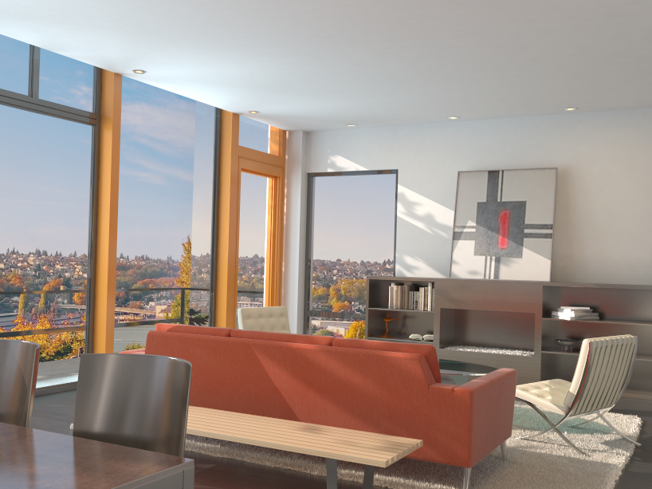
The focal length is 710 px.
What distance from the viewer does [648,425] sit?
5904mm

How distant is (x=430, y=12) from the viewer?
16.9ft

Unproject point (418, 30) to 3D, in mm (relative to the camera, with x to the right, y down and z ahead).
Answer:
(725, -1678, 5567)

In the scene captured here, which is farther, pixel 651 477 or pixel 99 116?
pixel 99 116

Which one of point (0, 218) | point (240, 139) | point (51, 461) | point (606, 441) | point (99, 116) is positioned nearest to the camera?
point (51, 461)

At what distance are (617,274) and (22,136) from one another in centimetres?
635

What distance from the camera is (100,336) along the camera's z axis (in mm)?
7118

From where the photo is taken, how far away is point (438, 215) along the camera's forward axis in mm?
9003

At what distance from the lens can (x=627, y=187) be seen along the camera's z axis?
26.0 feet

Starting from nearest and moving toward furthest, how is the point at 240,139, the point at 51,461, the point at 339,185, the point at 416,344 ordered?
the point at 51,461 → the point at 416,344 → the point at 240,139 → the point at 339,185

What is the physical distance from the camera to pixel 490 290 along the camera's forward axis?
7.95 m

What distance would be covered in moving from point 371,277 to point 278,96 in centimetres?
243

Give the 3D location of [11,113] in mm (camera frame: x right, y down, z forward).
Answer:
(-2783, -1157, 6365)

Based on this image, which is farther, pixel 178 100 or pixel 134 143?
pixel 178 100

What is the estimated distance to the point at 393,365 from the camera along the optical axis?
13.1ft

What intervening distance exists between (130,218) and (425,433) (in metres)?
4.72

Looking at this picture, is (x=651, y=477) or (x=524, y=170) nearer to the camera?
(x=651, y=477)

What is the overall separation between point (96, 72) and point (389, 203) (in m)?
4.04

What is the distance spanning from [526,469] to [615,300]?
13.1 feet

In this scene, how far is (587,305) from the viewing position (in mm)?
7936

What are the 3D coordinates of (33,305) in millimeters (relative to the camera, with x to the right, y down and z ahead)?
(-2691, 565, 6569)

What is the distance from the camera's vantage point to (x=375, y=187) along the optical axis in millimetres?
9541

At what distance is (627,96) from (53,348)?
6.32 m
